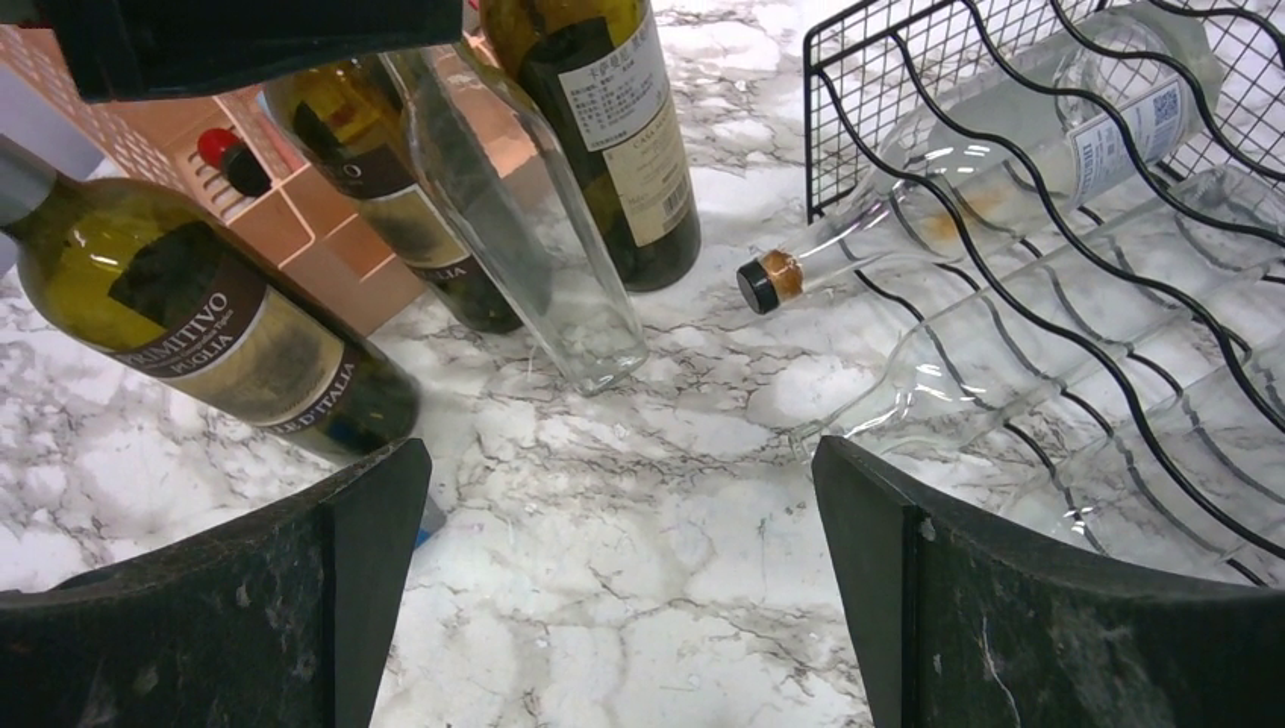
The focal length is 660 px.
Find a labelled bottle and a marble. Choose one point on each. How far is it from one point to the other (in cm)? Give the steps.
Labelled bottle: at (144, 281), depth ≈ 25.5 cm
Marble: at (622, 599), depth ≈ 34.9 cm
Gap in the image plane ≈ 24.1 cm
Depth gap = 34.9 - 25.5 = 9.4 cm
Distance = sqrt(gap in the image plane^2 + depth gap^2) = sqrt(24.1^2 + 9.4^2) = 25.9 cm
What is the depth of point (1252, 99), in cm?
39.7
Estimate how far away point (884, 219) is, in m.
0.397
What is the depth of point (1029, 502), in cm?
32.7
